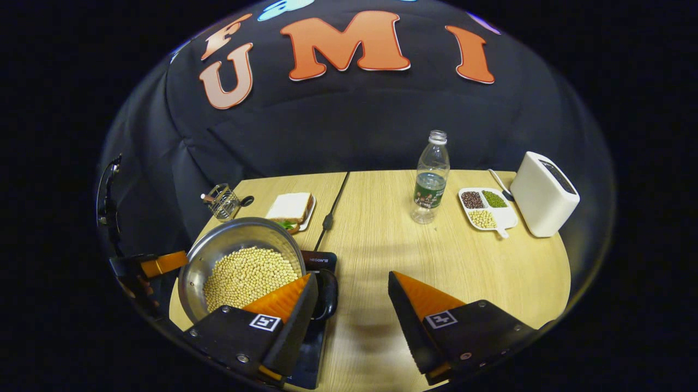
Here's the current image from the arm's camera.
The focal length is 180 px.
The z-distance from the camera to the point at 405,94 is 17.4 inches.
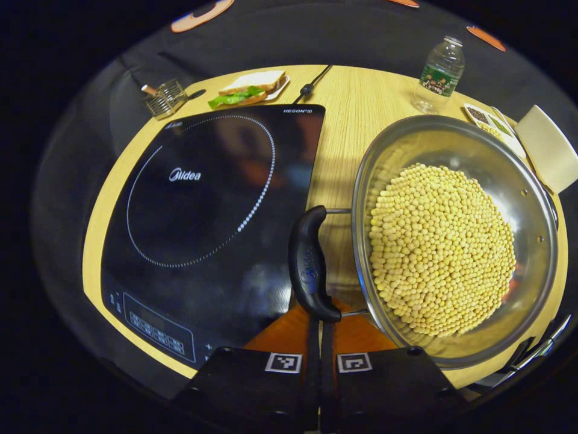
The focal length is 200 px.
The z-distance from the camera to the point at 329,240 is 7.2 inches.
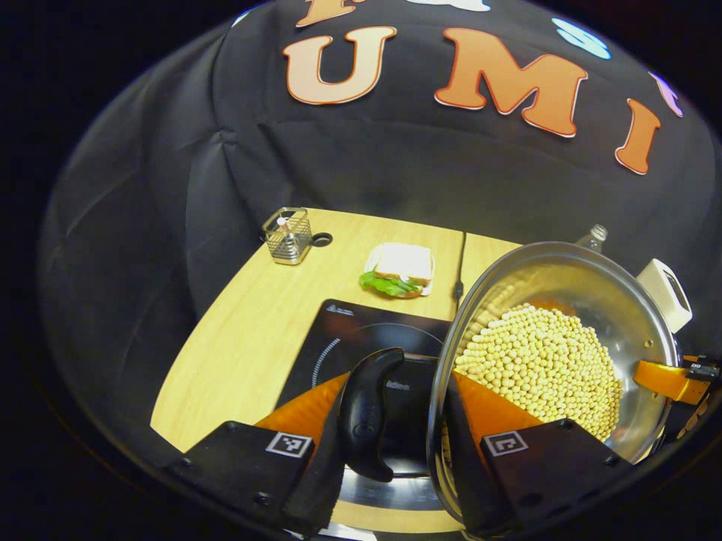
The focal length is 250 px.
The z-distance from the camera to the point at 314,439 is 2.8 inches.
